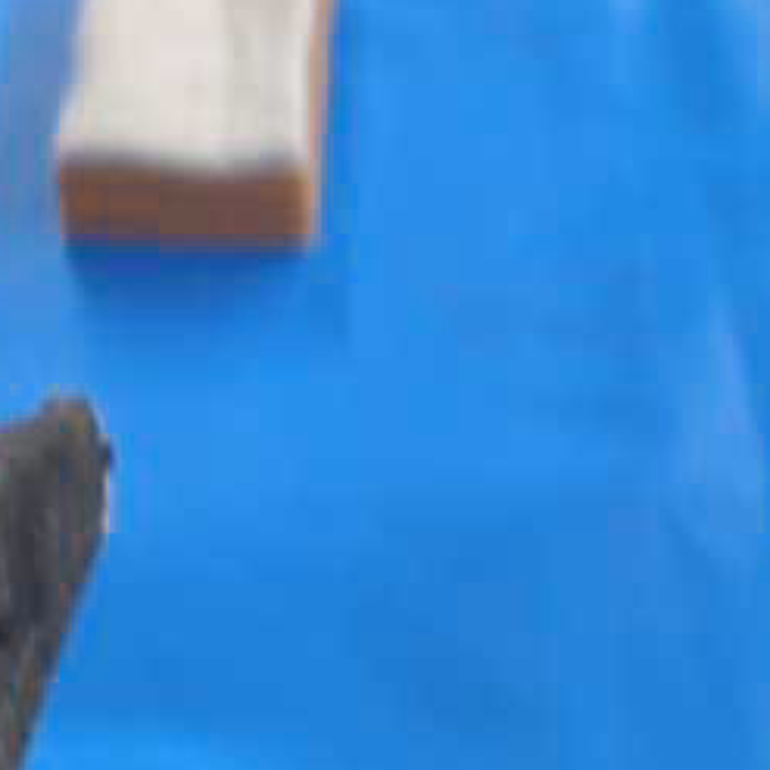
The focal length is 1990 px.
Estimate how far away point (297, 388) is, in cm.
41.7
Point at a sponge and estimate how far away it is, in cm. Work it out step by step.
Pixel: (201, 42)
Edges: (75, 37), (324, 58)
Size in pixels = √((324 - 75)² + (58 - 37)²) = 250 px
True size ≈ 5.6 cm
Depth = focal length · true size / size in pixels = 1990 · 5.6 / 250 = 44.6 cm
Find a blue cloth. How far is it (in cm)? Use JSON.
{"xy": [490, 665], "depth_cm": 37.4}
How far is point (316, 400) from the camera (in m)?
0.414
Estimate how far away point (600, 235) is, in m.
0.448
